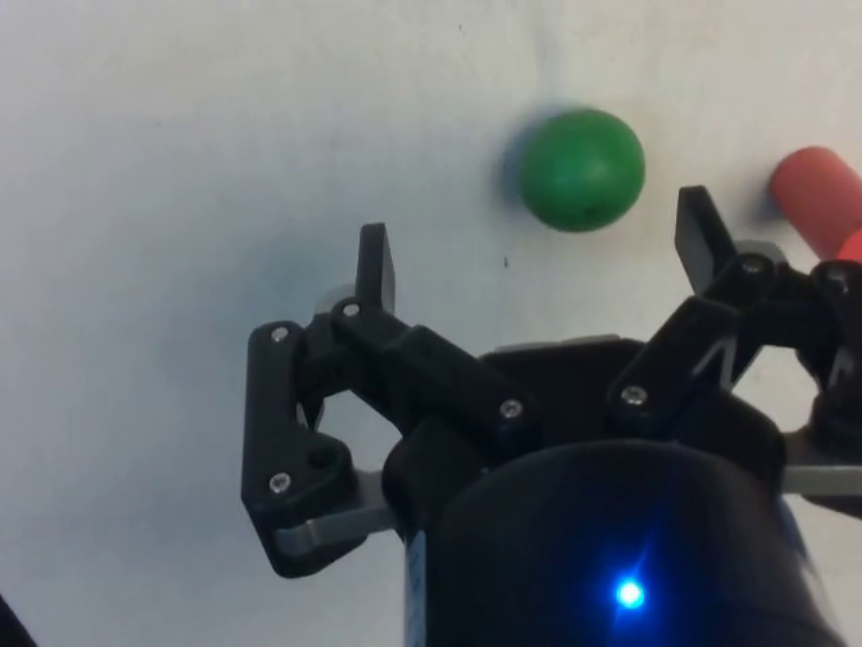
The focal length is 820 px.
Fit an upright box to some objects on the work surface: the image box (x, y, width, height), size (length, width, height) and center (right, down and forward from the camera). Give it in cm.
1. green ball: [520, 109, 125, 123]; [3.9, 3.7, 4.4]; [5.2, -5.9, 29.5] cm

